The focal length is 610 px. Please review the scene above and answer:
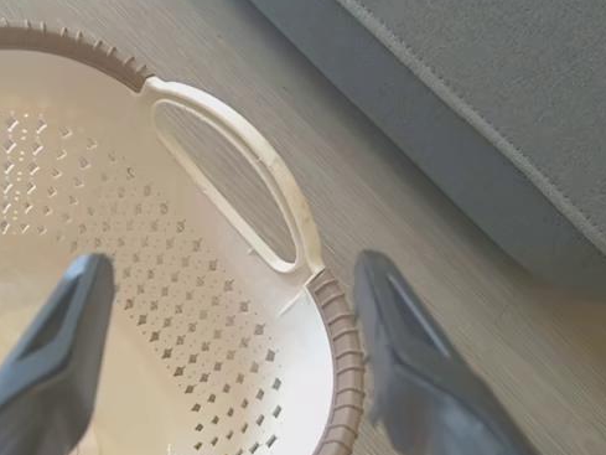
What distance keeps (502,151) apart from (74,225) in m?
0.284

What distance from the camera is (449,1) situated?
39.3cm

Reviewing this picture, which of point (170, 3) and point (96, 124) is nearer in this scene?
point (96, 124)

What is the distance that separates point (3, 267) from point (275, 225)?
0.172 metres

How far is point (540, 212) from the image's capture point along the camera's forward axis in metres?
0.440

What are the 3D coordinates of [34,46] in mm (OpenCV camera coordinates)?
(-117, -78, 249)

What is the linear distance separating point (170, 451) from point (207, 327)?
0.075 meters

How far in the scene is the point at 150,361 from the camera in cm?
34.2

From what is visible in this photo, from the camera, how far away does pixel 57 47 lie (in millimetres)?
253

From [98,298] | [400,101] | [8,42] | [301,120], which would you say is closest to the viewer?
[98,298]

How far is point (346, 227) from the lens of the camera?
1.605 feet

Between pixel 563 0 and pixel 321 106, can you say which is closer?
pixel 563 0

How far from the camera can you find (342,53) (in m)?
0.477

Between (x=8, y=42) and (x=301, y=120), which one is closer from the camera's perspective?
(x=8, y=42)

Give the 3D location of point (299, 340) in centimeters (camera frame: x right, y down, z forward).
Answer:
(-0.3, 4.8, 25.9)

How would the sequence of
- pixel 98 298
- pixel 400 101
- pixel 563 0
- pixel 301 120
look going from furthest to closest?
pixel 301 120 > pixel 400 101 > pixel 563 0 > pixel 98 298

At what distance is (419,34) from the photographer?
0.416m

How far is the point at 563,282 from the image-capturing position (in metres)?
0.482

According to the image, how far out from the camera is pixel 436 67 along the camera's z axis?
42.2 centimetres

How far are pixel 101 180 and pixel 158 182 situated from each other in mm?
37

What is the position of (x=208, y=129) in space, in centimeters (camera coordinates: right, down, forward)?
(-4.4, -4.5, 27.4)

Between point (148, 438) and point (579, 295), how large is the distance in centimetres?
34.5

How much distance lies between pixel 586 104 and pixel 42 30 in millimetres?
312
